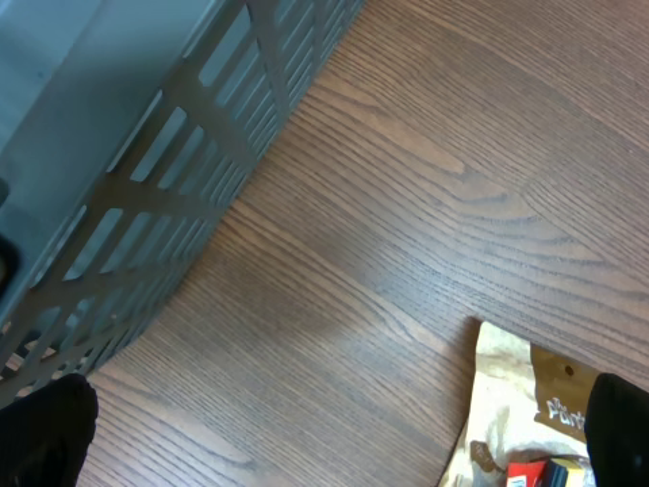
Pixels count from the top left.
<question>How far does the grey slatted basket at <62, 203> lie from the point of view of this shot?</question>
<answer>~99mm</answer>
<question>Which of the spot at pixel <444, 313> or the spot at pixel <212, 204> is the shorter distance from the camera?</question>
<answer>the spot at pixel <212, 204></answer>
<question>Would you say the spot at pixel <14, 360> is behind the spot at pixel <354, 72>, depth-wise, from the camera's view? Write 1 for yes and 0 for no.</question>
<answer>0</answer>
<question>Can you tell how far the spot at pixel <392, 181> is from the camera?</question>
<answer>~344mm</answer>
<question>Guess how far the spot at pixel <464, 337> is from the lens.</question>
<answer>~341mm</answer>
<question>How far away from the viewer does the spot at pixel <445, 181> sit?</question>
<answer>~343mm</answer>
